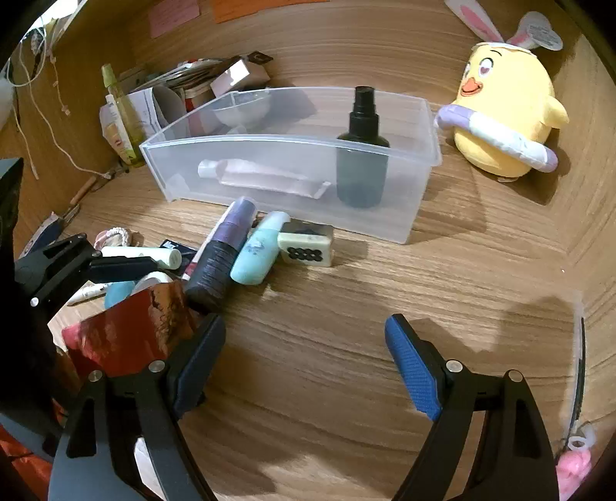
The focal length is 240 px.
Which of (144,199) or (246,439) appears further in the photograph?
(144,199)

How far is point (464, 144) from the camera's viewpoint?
0.201m

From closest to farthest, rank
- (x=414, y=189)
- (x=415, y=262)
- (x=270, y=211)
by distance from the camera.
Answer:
(x=414, y=189), (x=415, y=262), (x=270, y=211)

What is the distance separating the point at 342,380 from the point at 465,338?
8.0 cm

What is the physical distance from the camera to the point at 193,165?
18.3 cm

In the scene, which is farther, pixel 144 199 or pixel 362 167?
pixel 144 199

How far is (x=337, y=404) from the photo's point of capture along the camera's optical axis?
104 millimetres

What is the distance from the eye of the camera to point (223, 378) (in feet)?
0.388

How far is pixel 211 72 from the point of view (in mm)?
262

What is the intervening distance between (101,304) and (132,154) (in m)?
0.305

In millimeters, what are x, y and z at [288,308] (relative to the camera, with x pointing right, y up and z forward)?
(-9, -32, 144)

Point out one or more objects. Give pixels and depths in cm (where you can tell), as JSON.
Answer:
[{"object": "dark spray bottle", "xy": [362, 161], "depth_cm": 12.4}, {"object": "purple tube", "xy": [223, 254], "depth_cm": 14.3}, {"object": "hair tie", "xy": [114, 237]}, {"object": "yellow plush chick", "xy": [504, 115]}, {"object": "teal tube", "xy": [257, 251], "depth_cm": 14.6}, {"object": "green bottle", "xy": [123, 111], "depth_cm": 25.6}]

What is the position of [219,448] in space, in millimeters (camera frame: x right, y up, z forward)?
(-45, -103, 91)

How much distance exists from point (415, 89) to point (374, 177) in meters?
0.285

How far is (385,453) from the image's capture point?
0.083 metres

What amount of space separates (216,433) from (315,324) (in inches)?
3.44

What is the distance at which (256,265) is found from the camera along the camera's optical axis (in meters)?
0.139

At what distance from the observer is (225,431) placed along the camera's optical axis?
0.098 metres
